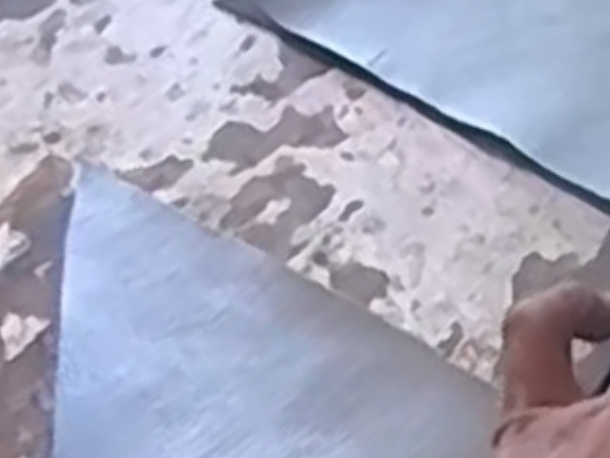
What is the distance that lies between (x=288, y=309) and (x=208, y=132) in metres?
0.086

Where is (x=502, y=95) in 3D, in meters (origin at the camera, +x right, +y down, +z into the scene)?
(0.071, -0.048, 0.478)

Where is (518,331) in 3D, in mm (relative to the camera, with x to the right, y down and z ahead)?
(57, 28, 359)

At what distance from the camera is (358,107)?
48.1 cm

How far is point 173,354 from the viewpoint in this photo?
16.73 inches

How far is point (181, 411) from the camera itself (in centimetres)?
41.6

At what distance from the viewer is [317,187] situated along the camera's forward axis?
1.518 ft

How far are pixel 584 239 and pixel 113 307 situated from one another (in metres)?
0.151

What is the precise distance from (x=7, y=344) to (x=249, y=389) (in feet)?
0.256

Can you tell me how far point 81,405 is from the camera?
412 mm

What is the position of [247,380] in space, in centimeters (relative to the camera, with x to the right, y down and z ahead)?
(-1.6, 4.5, 41.9)

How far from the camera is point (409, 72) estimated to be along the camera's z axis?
49.0cm

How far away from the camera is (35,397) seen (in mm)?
425

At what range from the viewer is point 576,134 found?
1.515 feet

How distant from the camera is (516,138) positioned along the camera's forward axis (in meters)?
0.465

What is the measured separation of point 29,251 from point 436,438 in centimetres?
15.2
